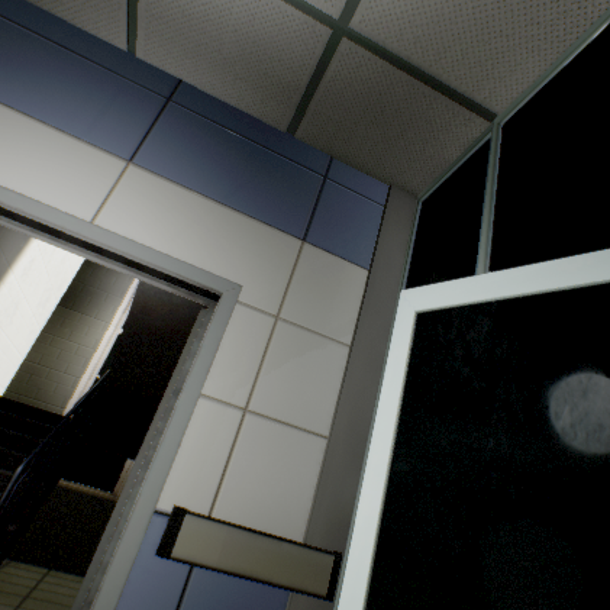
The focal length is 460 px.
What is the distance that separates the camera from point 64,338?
7875mm

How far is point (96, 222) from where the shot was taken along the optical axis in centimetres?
229

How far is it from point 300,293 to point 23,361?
6.72 metres

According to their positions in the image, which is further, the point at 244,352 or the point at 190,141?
the point at 190,141

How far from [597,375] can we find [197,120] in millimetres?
2435

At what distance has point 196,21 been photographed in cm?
238

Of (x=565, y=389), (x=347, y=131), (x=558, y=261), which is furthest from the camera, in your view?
(x=347, y=131)

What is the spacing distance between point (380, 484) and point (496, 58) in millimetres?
1963

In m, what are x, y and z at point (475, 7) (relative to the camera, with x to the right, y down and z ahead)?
(0.75, -1.30, 1.92)

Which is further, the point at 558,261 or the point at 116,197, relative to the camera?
the point at 116,197

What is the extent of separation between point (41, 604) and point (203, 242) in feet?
15.1

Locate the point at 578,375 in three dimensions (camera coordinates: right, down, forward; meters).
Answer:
(0.65, 0.17, 1.07)

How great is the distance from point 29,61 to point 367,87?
1771 millimetres

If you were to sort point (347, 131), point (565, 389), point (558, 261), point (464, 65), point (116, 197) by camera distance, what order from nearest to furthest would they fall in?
point (565, 389), point (558, 261), point (464, 65), point (116, 197), point (347, 131)

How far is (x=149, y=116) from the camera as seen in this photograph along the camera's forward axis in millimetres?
2591

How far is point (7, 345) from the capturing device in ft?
21.8

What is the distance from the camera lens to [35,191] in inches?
88.4

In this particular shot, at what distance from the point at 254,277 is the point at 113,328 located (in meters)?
6.44

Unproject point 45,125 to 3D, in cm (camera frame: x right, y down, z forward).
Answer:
(-129, -91, 237)

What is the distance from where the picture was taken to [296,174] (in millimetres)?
2802

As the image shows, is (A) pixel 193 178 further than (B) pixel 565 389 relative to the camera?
Yes

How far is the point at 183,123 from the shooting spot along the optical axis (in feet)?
8.69

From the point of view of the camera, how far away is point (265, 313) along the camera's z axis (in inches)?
95.7
